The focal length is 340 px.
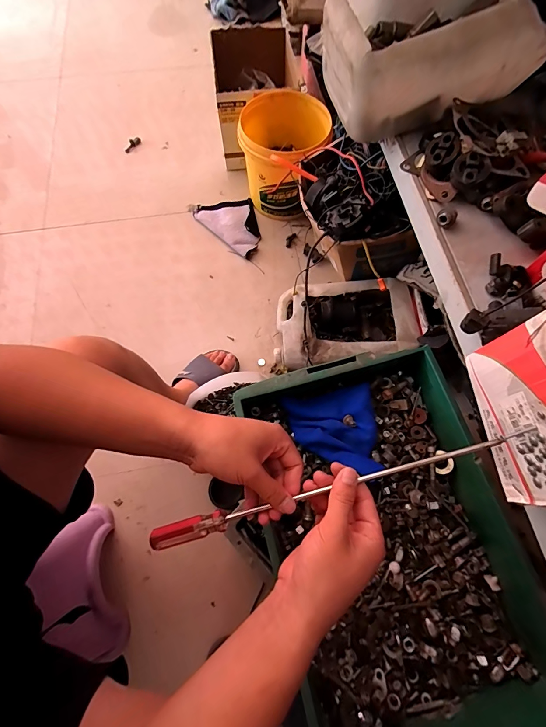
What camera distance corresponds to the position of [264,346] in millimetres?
937

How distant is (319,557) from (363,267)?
690 millimetres

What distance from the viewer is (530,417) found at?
0.333 m

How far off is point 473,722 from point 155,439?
0.593 metres

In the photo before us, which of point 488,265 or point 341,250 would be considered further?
point 341,250

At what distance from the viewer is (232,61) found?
1.056 metres

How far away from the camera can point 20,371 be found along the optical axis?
13.23 inches

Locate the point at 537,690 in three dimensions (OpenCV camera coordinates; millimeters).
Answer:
(381, 468, 505)

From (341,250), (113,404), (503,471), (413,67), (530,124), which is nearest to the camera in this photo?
(113,404)

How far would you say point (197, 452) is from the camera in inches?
13.19

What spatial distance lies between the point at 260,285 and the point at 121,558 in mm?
754

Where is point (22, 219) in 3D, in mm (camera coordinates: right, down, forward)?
(-792, -460, 1069)

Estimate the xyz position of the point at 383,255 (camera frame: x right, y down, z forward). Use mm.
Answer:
(264, -259, 781)

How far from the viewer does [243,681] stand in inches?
11.00

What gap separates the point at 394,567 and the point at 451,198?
0.616 meters

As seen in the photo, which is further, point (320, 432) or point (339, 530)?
point (320, 432)

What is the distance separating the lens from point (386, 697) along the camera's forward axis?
21.19 inches

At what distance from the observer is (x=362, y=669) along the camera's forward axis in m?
0.563

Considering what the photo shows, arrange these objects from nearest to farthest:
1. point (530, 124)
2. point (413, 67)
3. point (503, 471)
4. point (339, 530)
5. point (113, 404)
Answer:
point (339, 530), point (113, 404), point (503, 471), point (413, 67), point (530, 124)

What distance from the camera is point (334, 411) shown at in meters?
0.619

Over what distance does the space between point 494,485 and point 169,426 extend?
2.789 feet

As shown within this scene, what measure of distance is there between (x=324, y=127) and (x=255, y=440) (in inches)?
39.59

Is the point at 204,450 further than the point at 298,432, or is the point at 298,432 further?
the point at 298,432
